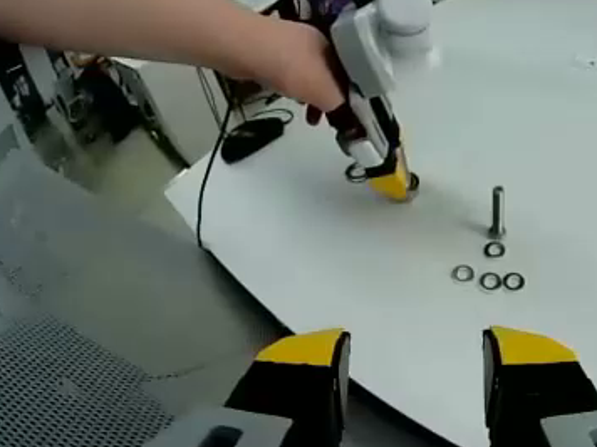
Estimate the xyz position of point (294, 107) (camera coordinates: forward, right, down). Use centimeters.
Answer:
(59.9, -1.3, -19.9)

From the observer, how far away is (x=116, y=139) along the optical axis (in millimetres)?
3327

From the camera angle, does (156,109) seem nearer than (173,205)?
No

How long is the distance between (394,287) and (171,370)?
24.8 cm

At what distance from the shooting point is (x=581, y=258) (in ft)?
0.754

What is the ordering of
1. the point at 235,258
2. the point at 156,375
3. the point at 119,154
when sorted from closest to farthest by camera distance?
the point at 156,375 → the point at 235,258 → the point at 119,154

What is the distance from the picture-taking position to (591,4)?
536 mm

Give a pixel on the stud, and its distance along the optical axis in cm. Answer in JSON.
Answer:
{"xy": [497, 211], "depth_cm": 26.2}

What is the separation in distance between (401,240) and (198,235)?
0.867 ft

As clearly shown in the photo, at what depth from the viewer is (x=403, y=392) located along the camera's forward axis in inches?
9.29

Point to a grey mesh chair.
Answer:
(27, 412)

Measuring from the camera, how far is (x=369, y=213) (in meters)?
0.368

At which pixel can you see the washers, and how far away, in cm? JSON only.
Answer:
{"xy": [490, 280], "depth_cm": 26.1}

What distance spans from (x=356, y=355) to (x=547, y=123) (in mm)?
354

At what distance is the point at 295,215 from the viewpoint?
41.1 centimetres

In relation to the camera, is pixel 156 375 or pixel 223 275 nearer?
pixel 156 375

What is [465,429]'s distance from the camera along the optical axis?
0.647ft

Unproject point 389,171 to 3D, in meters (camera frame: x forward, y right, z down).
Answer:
(0.303, 0.080, -0.046)

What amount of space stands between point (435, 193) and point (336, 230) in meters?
0.111

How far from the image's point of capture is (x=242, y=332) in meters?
0.339
